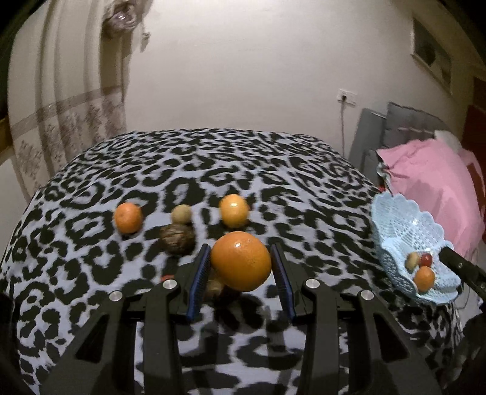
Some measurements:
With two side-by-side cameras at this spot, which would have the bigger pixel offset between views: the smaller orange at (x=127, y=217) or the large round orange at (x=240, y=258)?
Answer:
the large round orange
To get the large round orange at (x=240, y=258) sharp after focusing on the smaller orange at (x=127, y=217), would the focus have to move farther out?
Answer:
no
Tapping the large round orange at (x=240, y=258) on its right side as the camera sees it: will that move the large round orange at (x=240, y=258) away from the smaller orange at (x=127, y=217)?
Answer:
no
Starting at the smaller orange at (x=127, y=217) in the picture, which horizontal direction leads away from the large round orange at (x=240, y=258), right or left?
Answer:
left
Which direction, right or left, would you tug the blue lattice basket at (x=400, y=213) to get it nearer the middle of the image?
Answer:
left
